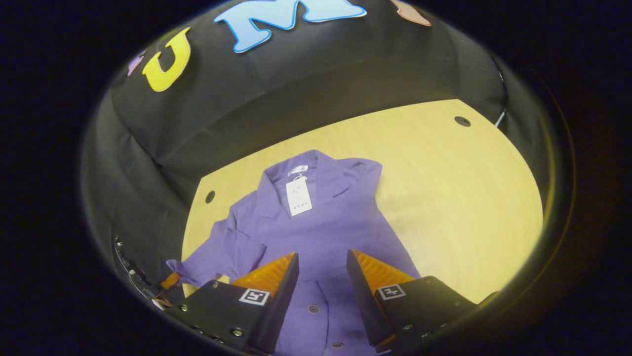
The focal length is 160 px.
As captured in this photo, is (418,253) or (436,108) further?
(436,108)

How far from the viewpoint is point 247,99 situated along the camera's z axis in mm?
405

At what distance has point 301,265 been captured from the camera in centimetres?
25.9

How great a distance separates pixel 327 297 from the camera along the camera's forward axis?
210 millimetres

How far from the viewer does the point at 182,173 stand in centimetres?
70.7

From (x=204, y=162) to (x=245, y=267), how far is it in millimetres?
652

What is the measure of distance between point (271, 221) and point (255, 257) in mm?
98

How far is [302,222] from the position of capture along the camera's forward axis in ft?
1.022

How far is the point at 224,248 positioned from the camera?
1.177 feet

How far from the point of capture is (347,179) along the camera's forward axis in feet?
1.047

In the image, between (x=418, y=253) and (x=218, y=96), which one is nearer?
(x=418, y=253)

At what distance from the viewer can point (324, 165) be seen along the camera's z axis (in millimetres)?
353

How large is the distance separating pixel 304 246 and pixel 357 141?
12.72 inches

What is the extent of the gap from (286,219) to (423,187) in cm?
28.8

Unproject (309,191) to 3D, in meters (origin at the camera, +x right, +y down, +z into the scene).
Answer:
(-0.005, -0.005, 0.358)

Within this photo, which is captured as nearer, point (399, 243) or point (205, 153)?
point (399, 243)

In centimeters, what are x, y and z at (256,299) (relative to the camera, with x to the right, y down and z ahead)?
(-2.9, 6.3, 6.4)
